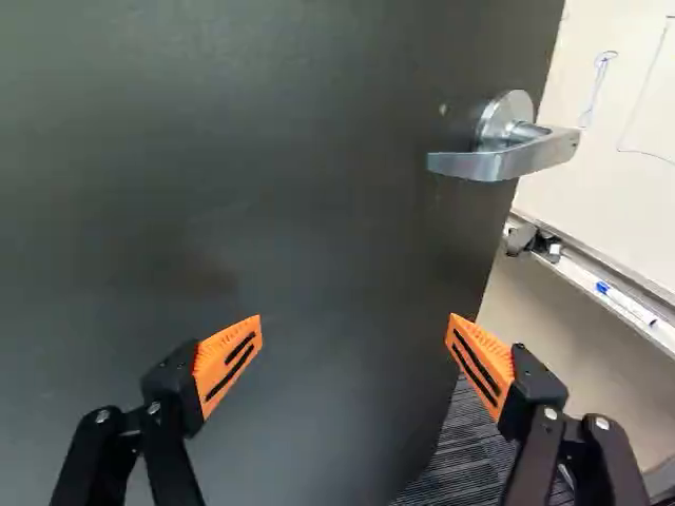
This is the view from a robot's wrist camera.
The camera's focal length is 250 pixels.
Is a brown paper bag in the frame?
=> no
distance camera the whiteboard
Report lengths in mm. Tell me briefly. Not visible? Then just say none.
=> 479 mm from the camera.
How far from the camera would you say the surface at (603,53) is (mm)? Tell me briefly.
=> 496 mm or so.
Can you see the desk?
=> no
